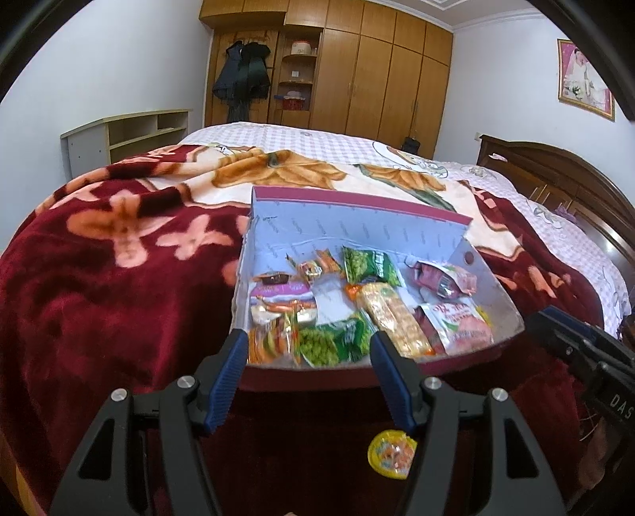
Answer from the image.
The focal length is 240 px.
Prompt: How far off is the open cardboard box at 357,222 from whoever took this picture?
(a) 18.8 centimetres
(b) 52.9 centimetres
(c) 26.5 centimetres
(d) 37.5 centimetres
Response: c

Prompt: How far off is the yellow cracker pack at 393,314 from whoever took this picture?
(a) 32.0 centimetres
(b) 13.7 centimetres
(c) 20.9 centimetres
Response: c

Prompt: How far off is the low shelf at 127,135 from whoever took this picture?
(a) 158.0 centimetres
(b) 100.5 centimetres
Response: b

Prompt: How far off is the small round yellow jelly cup at 391,455 from whoever took this picture?
(a) 13.2 centimetres
(b) 26.9 centimetres
Response: a

Prompt: How far off is the dark red floral blanket at 99,286 from whoever took this picture?
(a) 9.3 centimetres
(b) 18.0 centimetres
Response: b

Prompt: How far off is point 395,213 from whoever took this picture?
(a) 16.5 centimetres
(b) 25.7 centimetres
(c) 40.0 centimetres
(d) 10.6 centimetres
Response: b

Prompt: From the camera's point of view, how much farther is point 426,87 than point 334,375?
(a) 366.7 centimetres
(b) 186.3 centimetres
Response: b

